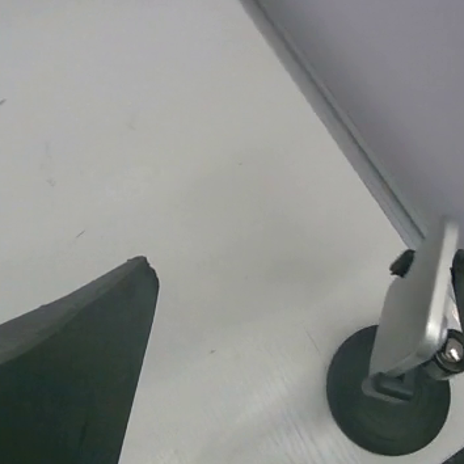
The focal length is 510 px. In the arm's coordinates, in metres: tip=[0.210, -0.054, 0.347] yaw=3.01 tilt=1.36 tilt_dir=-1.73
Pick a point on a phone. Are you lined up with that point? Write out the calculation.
Phone: at (422, 295)
Spot straight below the gripper: (263, 399)
Offset right in the picture ≈ 0.070 m
Offset up in the picture ≈ 0.024 m
Picture right, in the arm's axes = (cos(yaw), sin(yaw)) = (cos(3.01), sin(3.01)) = (-0.991, 0.131)
Picture up, in the arm's axes = (-sin(yaw), cos(yaw)) = (-0.131, -0.991)
Move = offset right × picture right + offset up × picture up = 0.070 × (-0.991, 0.131) + 0.024 × (-0.131, -0.991) = (-0.073, -0.015) m
Target = tip + move = (0.210, -0.054) + (-0.073, -0.015) = (0.137, -0.069) m
Distance to move = √((-0.073)² + (-0.015)²) = 0.075 m
Lined up (within 0.02 m)? 0.075 ≥ 0.02, so no
